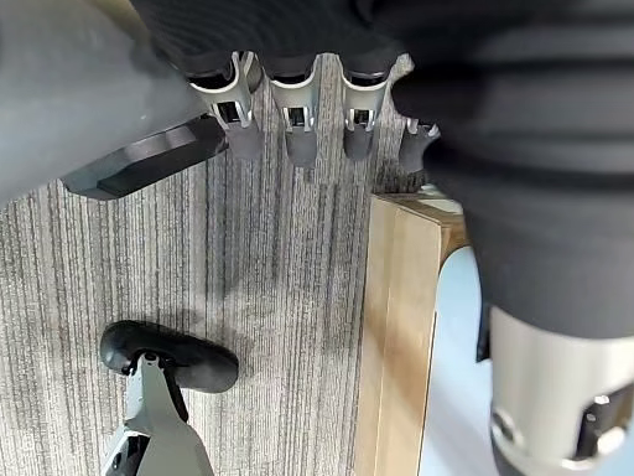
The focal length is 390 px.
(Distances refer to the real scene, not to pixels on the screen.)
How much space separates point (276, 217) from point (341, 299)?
0.163 m

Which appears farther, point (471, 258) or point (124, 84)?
point (471, 258)

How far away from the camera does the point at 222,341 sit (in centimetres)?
56.9

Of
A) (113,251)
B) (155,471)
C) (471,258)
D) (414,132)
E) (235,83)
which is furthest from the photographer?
(113,251)

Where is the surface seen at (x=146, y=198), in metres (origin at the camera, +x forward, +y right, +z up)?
(0.512, -0.222, 0.051)

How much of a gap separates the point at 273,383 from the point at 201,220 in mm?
273

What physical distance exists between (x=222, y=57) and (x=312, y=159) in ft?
0.295

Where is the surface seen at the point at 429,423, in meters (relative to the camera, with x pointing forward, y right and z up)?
(0.409, 0.119, -0.196)

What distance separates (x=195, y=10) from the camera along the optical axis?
75 millimetres

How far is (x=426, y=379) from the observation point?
16.26 inches

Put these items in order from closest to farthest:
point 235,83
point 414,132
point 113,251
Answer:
point 235,83, point 414,132, point 113,251

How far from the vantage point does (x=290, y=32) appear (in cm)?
7.9

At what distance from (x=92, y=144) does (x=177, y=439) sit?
11.53 inches

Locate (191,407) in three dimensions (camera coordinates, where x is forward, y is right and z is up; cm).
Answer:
(58.0, -18.6, -25.1)

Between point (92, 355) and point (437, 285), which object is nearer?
point (437, 285)

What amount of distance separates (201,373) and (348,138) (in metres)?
0.464

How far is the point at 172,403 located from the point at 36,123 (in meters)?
0.395

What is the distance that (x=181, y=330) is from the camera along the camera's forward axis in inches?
21.88

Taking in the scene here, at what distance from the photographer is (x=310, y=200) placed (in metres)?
0.549

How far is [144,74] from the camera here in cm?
13.9

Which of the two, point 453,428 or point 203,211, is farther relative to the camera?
point 203,211

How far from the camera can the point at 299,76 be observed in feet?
0.450

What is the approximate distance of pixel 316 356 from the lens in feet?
1.988
